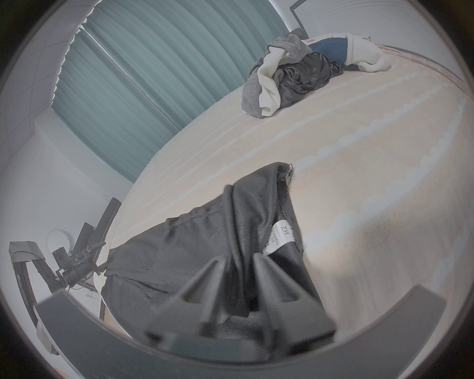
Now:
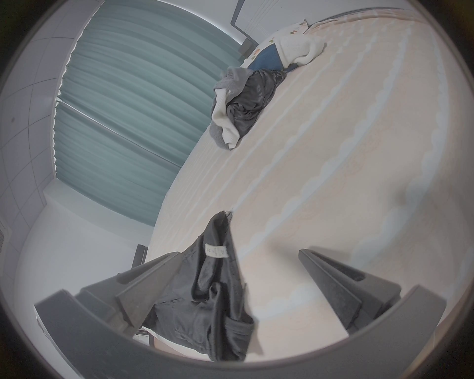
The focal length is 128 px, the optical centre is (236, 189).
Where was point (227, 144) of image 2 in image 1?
[261, 109]
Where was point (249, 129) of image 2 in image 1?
[294, 103]
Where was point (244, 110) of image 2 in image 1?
[297, 79]
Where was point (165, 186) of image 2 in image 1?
[158, 145]
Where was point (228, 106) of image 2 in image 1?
[279, 69]
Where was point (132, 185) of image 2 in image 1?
[125, 135]
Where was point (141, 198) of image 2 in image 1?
[130, 150]
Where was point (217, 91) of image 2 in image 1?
[271, 49]
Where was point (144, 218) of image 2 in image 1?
[127, 172]
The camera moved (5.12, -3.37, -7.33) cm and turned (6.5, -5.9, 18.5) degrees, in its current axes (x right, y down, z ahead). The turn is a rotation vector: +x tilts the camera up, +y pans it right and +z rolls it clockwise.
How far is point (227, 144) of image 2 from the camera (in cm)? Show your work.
Same point in image 1: (261, 109)
Lens distortion: too large to triangulate
Depth by eye ≈ 32.9 cm
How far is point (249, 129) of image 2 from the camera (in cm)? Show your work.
Same point in image 1: (294, 103)
Lens distortion: too large to triangulate
Depth by eye ≈ 30.6 cm
